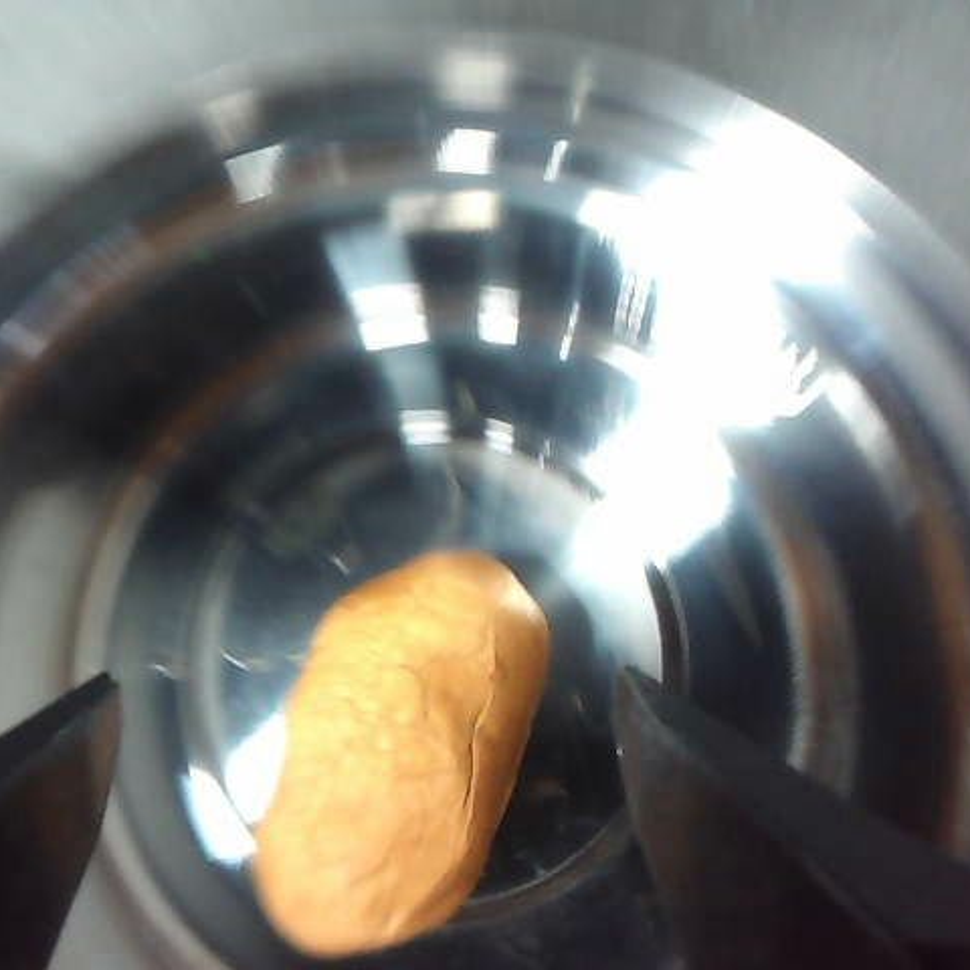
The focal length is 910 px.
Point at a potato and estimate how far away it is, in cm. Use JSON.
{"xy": [419, 688], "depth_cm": 18.0}
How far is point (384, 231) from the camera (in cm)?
21.5
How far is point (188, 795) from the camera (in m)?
0.249
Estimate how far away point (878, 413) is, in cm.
16.3
